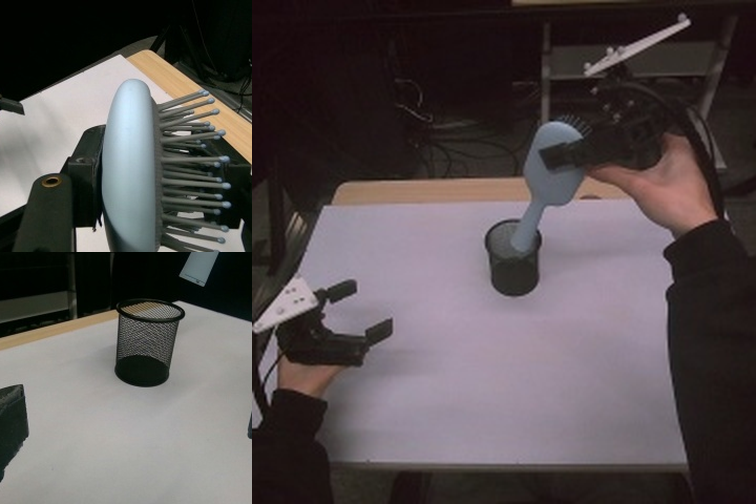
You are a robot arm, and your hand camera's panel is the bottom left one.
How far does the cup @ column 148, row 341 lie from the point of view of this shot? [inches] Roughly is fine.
11 in
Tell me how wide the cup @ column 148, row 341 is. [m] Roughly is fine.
0.08 m
